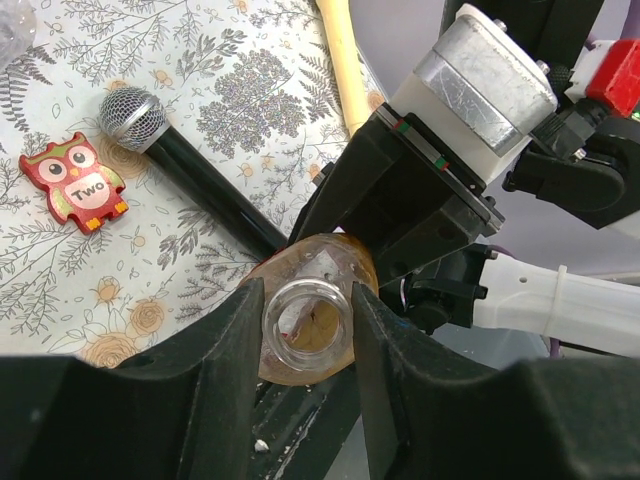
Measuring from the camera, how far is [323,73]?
506 mm

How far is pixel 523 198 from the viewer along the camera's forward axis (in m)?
0.628

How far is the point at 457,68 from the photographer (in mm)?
124

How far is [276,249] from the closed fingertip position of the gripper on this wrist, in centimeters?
23.7

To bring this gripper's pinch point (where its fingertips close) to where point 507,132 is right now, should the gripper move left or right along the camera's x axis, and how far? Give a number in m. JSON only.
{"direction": "right", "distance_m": 0.065}

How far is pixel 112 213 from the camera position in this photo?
1.011 ft

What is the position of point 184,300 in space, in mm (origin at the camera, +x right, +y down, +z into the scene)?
(-115, 51, 351)

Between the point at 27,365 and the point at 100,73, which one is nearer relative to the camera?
the point at 27,365

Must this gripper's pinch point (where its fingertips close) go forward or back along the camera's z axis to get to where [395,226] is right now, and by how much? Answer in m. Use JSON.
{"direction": "forward", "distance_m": 0.057}

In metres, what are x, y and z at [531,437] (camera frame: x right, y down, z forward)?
(0.019, 0.016, 0.033)

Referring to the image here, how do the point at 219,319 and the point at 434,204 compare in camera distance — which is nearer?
the point at 219,319

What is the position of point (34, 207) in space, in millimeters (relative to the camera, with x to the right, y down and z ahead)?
(-208, -27, 291)

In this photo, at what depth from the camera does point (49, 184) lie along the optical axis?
28.3cm

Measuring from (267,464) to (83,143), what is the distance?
1.089 ft

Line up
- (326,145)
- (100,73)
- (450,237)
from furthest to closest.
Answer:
(326,145), (100,73), (450,237)

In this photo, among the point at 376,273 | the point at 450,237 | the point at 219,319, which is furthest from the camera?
the point at 376,273

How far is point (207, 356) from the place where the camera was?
7.8cm

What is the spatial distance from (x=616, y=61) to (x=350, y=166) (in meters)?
0.100

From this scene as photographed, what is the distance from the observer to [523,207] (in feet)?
2.092

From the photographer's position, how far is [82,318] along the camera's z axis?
11.80 inches

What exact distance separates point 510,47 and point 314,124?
0.376 meters

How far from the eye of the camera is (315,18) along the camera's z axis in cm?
51.2

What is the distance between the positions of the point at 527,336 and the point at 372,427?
2.580ft

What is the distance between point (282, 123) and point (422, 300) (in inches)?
9.86

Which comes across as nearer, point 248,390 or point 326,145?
point 248,390

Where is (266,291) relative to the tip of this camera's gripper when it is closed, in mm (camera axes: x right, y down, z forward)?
(-16, 0, 2)

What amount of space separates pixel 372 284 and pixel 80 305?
0.808 ft
